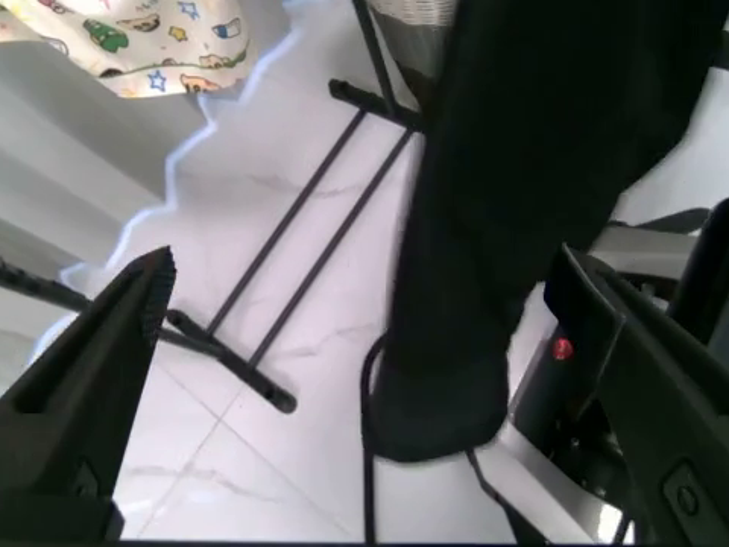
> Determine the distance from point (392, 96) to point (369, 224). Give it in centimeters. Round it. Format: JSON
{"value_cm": 31}
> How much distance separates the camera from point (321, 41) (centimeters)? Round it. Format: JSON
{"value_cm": 136}
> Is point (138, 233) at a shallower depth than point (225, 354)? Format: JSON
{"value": false}
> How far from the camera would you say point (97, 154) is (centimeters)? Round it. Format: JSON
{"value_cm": 108}
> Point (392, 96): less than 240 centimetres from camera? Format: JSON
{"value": true}
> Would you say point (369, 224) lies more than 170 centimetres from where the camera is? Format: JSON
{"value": false}
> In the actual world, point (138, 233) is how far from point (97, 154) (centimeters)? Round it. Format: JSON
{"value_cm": 25}
